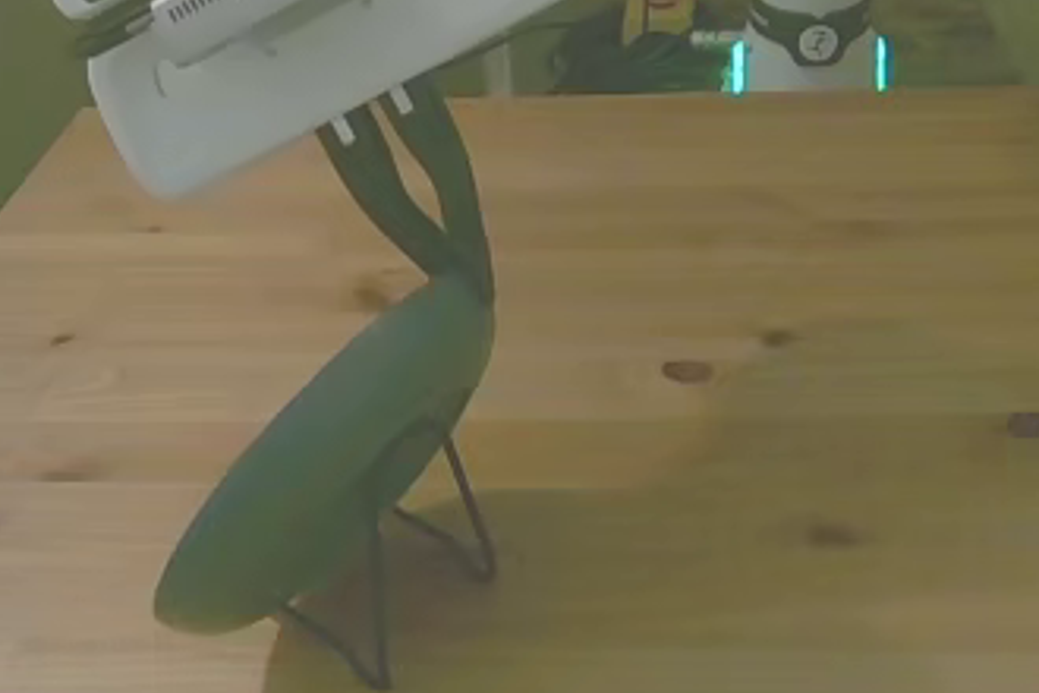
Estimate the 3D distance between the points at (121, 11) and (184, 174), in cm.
7.0
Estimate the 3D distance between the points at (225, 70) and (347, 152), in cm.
5.8
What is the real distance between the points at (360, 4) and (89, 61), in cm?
11.0
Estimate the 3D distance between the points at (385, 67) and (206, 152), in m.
0.083
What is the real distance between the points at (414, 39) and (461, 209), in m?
0.073
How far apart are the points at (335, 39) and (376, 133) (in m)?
0.044
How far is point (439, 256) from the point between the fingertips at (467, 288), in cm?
2.1
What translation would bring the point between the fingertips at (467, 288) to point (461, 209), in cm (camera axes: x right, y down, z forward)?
0.0, -3.4, -1.6
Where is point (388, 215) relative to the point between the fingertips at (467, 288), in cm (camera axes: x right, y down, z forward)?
-3.1, -3.1, -1.6
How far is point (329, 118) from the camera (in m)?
0.508
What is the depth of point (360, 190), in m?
0.513
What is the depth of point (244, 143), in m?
0.504
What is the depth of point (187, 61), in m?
0.501
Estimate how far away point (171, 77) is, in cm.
50.0
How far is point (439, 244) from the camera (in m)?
0.527
